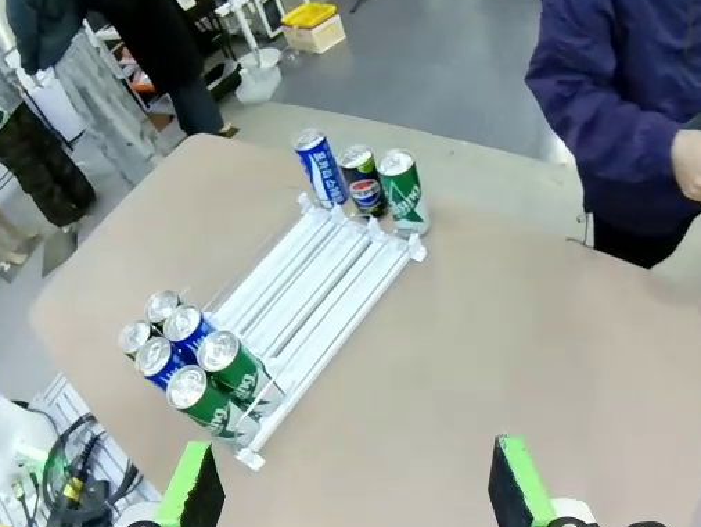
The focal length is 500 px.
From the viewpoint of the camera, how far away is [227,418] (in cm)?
55.0

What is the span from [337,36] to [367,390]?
3130 millimetres

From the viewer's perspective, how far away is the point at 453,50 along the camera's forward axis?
2792mm

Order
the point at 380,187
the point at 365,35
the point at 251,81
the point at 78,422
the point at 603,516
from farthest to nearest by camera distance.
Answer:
the point at 365,35 > the point at 251,81 > the point at 78,422 > the point at 380,187 > the point at 603,516

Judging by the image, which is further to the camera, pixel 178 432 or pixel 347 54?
pixel 347 54

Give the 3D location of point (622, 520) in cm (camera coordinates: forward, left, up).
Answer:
(42.3, -28.3, -26.5)

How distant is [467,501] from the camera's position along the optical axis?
0.492m

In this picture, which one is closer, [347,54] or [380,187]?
[380,187]

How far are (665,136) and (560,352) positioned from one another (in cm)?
29.1

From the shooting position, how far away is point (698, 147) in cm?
46.3

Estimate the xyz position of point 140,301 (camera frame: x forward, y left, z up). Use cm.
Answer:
(84.4, 37.3, -6.4)

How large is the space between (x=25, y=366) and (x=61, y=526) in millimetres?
1960

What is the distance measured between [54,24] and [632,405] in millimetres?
2171

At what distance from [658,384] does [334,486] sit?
40.0 centimetres

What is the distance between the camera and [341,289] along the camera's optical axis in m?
0.716

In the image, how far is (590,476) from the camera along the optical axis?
46.5 centimetres

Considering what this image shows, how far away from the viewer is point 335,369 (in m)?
0.644

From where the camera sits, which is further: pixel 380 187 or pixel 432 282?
pixel 380 187

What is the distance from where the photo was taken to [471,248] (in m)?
0.699

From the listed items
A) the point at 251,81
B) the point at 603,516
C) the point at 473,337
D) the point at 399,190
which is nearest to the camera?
the point at 603,516

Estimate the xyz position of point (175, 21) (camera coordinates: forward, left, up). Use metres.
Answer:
(2.112, 0.832, 1.151)

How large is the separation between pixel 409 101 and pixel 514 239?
2.048 metres

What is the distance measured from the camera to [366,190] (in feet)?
2.429
